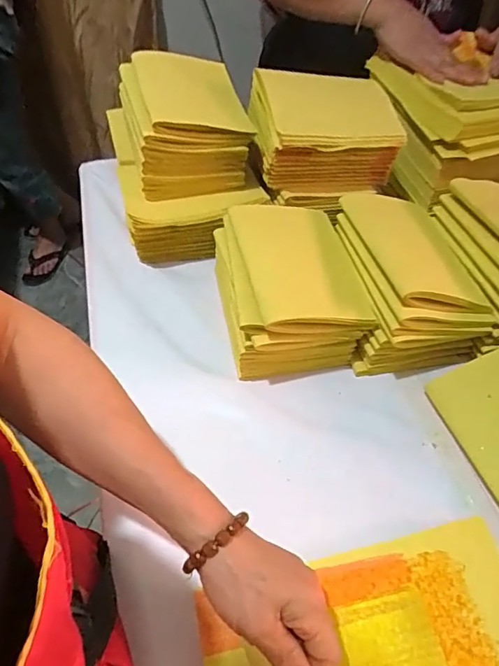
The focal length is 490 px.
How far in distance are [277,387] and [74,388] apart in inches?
9.00

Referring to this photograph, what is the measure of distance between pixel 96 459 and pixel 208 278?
323mm

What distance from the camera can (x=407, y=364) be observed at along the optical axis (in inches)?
19.86

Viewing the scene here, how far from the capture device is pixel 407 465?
44.7 centimetres

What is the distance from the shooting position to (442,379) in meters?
0.49

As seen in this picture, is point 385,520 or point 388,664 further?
point 385,520

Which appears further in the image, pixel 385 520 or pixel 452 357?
pixel 452 357

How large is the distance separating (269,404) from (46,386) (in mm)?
227

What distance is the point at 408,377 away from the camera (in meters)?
0.51

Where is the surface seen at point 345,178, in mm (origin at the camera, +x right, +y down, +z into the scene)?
(117, -189, 594)

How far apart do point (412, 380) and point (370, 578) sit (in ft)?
0.68

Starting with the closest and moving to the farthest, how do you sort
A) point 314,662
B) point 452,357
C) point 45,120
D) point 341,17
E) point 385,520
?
point 314,662 → point 385,520 → point 452,357 → point 341,17 → point 45,120

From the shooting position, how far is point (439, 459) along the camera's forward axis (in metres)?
0.45

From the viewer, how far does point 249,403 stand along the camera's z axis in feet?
1.57

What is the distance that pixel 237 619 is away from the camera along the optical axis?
282 mm

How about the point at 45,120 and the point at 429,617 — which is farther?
the point at 45,120

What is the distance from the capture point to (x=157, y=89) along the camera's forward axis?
0.58 meters

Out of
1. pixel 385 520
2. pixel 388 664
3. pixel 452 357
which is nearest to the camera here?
pixel 388 664

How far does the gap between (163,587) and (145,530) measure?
45mm

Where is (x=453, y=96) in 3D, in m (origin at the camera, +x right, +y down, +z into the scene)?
(0.251, -0.290, 0.600)

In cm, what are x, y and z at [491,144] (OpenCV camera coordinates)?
(28.6, -22.3, 57.7)

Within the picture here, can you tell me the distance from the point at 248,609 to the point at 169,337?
1.018 feet

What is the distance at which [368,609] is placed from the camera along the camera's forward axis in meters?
0.35
